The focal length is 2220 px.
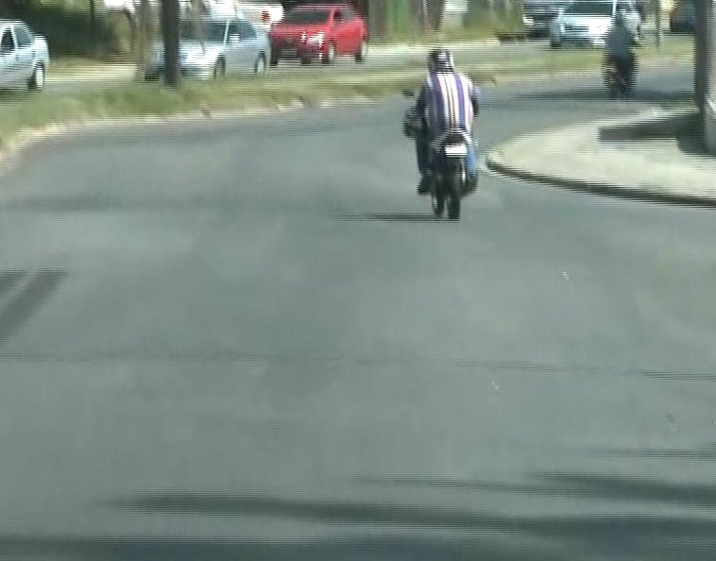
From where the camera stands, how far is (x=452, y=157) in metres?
20.8

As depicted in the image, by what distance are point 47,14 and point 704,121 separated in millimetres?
33284

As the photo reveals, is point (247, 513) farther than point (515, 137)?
No

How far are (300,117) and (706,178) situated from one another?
1373 centimetres

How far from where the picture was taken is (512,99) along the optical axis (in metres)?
44.4

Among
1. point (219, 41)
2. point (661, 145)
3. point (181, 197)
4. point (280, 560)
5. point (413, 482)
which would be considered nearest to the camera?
point (280, 560)

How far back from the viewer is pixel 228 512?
346 inches

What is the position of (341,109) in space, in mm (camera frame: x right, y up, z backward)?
(-315, 3268, -42238)

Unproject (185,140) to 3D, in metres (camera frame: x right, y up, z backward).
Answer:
(-2.58, 2.11, -33.34)

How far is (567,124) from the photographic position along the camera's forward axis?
121 ft

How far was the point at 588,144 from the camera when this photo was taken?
32362 mm

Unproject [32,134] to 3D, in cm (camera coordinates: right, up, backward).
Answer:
(-492, 221, -3374)

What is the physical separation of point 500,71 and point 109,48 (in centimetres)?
1584

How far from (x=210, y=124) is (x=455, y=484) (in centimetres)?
2875

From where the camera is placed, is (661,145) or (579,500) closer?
(579,500)

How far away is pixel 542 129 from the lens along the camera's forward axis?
117 ft

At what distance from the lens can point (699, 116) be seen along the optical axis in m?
33.8

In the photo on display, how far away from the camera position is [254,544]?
817 centimetres

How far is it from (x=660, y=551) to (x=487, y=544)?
634 mm

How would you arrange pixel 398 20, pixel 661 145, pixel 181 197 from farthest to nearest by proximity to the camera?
pixel 398 20
pixel 661 145
pixel 181 197

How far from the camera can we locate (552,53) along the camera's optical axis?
62505 mm

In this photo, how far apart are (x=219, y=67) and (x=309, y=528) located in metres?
41.5

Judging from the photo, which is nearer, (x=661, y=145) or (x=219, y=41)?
(x=661, y=145)
